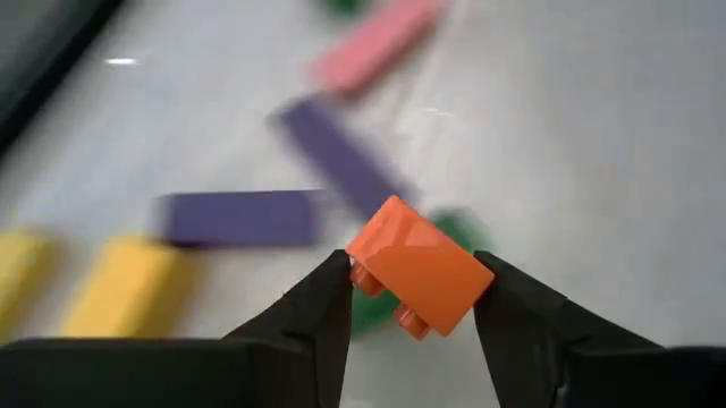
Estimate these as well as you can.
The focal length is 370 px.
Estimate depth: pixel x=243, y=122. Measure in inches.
The depth is 8.1in.
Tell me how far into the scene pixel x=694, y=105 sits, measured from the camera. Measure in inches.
Pixel x=694, y=105 sits about 7.3in away.
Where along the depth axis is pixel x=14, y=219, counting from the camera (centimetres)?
I'd estimate 20.0cm.
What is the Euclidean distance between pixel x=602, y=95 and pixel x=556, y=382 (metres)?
Estimated: 0.181m.
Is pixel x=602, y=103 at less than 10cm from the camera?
no
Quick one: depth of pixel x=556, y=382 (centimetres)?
6.2cm from the camera.
